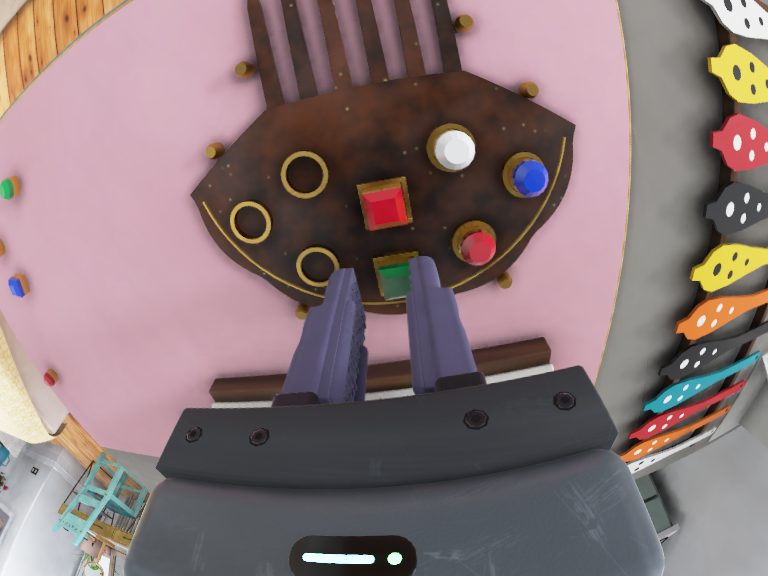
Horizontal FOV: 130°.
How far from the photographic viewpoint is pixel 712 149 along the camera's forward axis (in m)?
0.139

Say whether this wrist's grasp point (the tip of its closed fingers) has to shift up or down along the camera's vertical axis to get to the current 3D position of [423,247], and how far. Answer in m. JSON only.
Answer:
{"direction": "up", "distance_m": 0.021}

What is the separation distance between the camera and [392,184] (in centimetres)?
14.6

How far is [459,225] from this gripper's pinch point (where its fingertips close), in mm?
47

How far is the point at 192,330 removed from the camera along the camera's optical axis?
0.200 metres

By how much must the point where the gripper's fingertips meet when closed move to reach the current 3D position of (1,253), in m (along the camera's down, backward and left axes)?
(-0.032, -0.009, 0.344)

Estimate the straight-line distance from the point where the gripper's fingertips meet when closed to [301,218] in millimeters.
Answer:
54

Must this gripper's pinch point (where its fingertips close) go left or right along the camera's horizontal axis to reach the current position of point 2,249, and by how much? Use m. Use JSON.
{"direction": "left", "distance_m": 0.343}

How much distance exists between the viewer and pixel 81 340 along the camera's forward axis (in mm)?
213

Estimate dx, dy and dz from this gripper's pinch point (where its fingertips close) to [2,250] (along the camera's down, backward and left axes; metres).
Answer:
(-0.034, -0.009, 0.343)

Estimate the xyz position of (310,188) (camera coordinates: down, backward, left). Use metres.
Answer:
(-0.046, -0.151, 0.034)

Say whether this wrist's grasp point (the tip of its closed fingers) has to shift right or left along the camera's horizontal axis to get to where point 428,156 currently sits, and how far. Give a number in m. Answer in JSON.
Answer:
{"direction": "right", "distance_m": 0.018}

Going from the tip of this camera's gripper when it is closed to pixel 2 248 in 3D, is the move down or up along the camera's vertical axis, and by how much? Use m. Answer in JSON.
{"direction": "up", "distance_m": 0.036}

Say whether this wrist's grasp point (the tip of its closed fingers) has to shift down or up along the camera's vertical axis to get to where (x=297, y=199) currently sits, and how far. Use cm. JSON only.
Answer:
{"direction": "up", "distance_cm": 4.3}

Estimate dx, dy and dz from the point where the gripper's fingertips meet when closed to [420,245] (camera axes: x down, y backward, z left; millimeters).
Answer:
(-22, -12, -17)

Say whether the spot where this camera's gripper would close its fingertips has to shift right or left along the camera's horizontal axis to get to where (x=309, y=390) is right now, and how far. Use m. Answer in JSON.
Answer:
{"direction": "left", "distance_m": 0.021}

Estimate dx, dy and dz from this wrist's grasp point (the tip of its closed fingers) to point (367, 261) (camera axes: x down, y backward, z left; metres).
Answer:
(-0.014, -0.017, 0.009)
